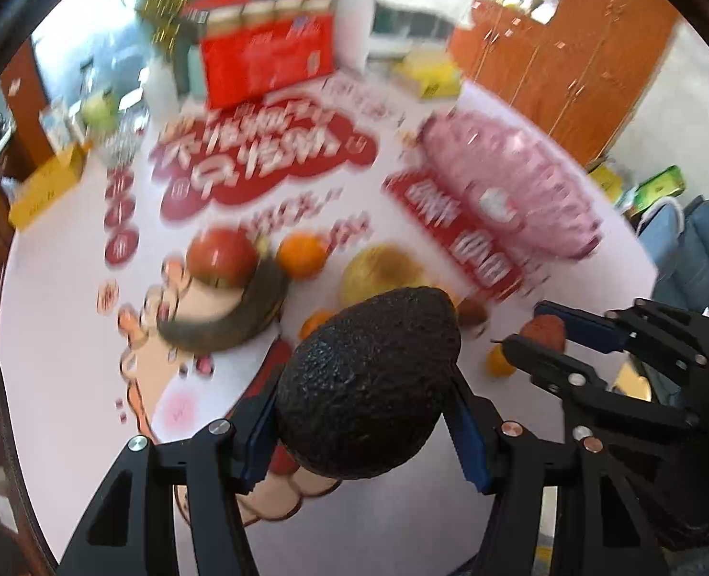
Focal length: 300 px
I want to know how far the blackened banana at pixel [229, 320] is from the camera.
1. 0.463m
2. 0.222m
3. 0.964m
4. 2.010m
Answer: 2.
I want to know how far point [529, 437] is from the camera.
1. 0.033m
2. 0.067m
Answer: 2.
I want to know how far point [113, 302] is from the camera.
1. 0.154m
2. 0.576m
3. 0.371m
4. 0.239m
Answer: 4.
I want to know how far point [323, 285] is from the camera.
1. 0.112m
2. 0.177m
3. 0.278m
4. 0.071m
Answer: 3.
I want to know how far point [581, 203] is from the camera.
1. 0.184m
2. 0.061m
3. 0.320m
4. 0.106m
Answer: 3.
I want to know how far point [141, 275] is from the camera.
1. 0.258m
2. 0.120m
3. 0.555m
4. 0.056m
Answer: 1.
